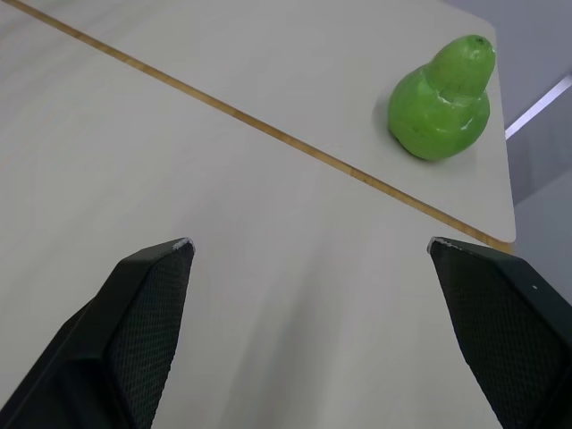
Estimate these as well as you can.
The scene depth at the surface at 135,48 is 265 millimetres.
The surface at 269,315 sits 182 millimetres from the camera.
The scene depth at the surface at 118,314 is 61 millimetres.
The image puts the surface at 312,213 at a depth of 226 millimetres.
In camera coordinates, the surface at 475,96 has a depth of 233 millimetres.
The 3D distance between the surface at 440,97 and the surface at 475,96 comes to 23 millimetres.
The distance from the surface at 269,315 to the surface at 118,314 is 127 millimetres.
